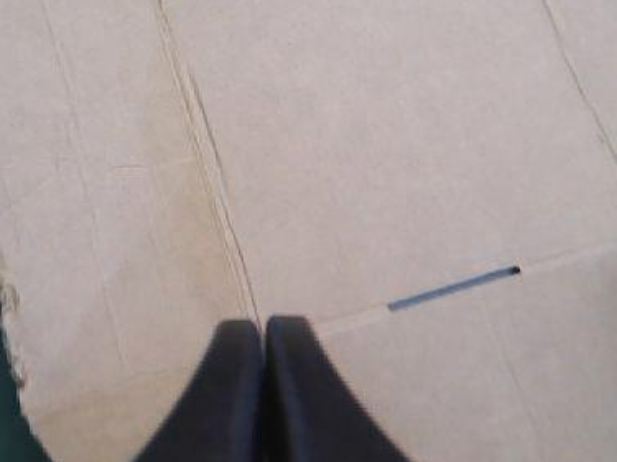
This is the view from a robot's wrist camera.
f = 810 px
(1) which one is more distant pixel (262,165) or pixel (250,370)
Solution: Pixel (262,165)
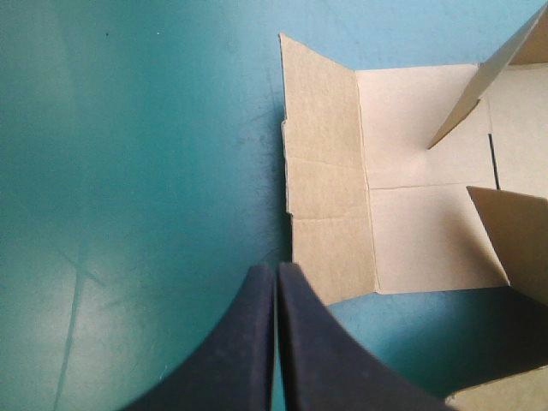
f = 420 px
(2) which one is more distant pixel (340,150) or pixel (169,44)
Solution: Pixel (169,44)
